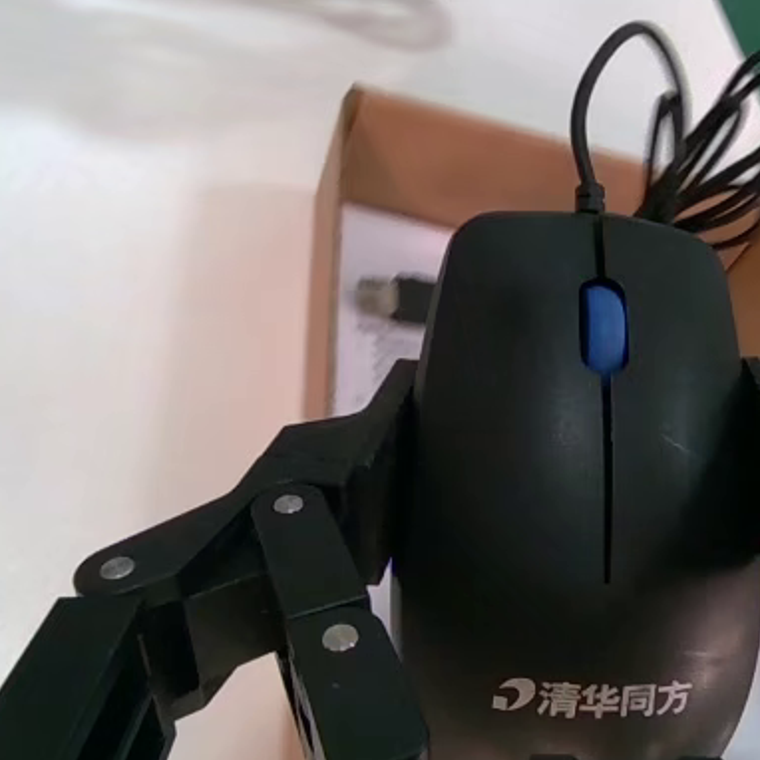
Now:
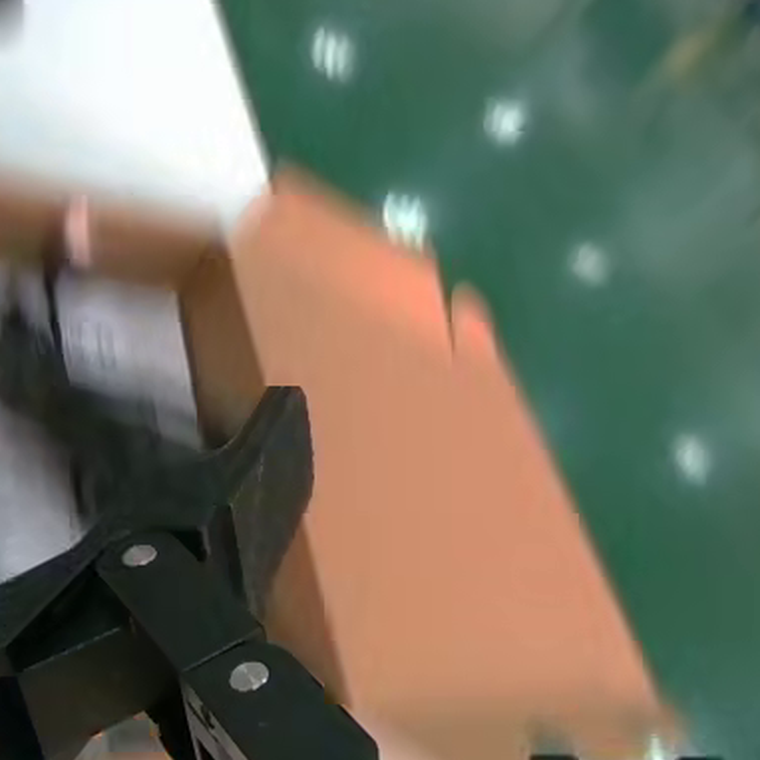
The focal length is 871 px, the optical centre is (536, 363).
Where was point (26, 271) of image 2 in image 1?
hidden
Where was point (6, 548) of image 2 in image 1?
hidden
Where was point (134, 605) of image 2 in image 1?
on the gripper
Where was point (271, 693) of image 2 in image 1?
on the gripper
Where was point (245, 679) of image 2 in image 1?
on the gripper
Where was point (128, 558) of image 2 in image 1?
on the gripper
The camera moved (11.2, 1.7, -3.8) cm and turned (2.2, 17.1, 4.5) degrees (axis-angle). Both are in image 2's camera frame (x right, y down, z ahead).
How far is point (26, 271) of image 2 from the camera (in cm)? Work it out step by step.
In image 1: hidden, so can't triangulate
Depth: about 37.1 cm
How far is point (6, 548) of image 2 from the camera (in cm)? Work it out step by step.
In image 1: hidden, so can't triangulate
Depth: about 29.1 cm
